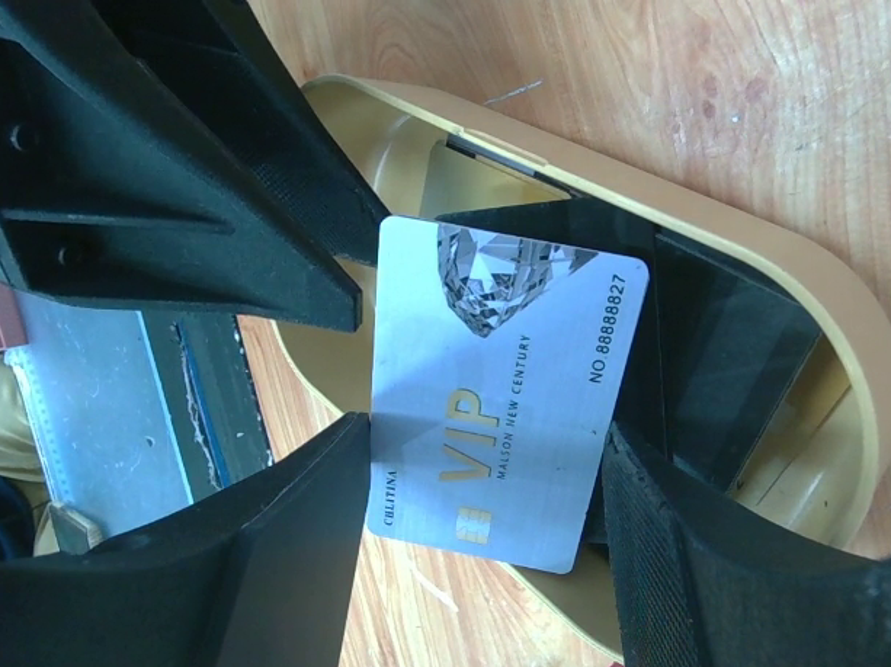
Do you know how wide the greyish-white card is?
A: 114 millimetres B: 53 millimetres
B
